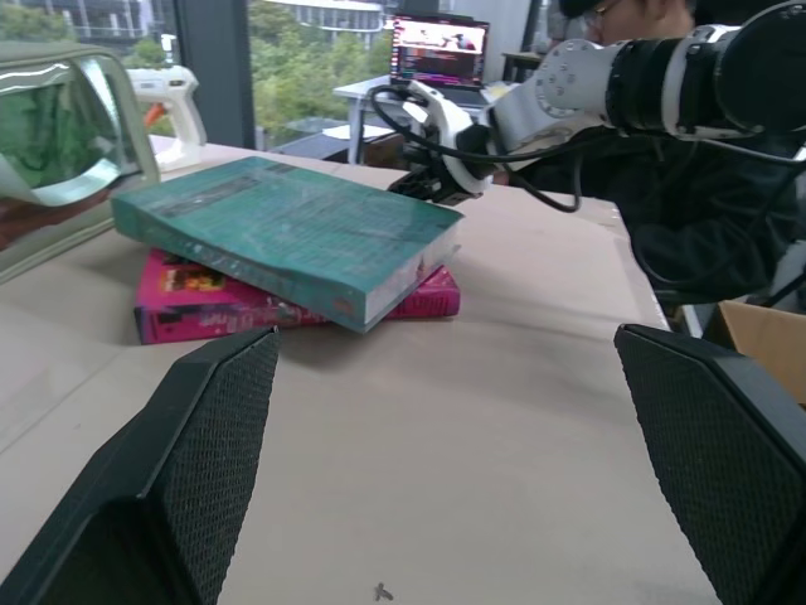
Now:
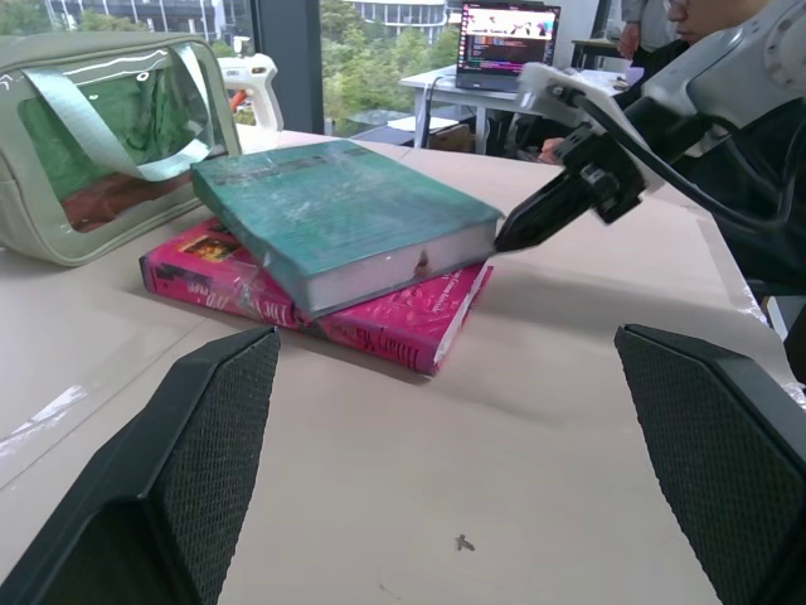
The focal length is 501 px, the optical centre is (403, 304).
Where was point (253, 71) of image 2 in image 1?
[171, 83]
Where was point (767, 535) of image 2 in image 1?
on the gripper
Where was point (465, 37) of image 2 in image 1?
[397, 48]
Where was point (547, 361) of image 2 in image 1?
[465, 393]
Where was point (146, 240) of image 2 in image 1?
[48, 267]
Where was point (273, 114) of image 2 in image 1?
[195, 127]
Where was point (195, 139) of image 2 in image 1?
[104, 158]
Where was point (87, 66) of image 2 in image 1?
out of view
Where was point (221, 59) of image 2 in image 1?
[133, 71]
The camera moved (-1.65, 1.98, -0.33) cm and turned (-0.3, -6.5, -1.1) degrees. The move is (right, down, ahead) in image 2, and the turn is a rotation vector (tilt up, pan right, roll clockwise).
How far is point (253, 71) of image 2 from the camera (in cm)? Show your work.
Same point in image 1: (171, 83)
Lens distortion: small
Corrected for the turn = (171, 83) rotated by (0.3, 6.5, 1.1) degrees = (240, 86)
Parallax in y = 86 - 71 = 15 px
Pixels from centre = 86 - 304 = -218 px
Depth = (focal length × move down - pixels from centre × move ahead) / parallax = (501 × 1.98 - (-218) × (-0.33)) / 15 = (991.98 - 71.94) / 15 = 920.04 / 15 = 61.3 cm
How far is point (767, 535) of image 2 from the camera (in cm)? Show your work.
Same point in image 1: it moves with the camera, so can't triangulate
Estimated depth ≈ 6.1 cm
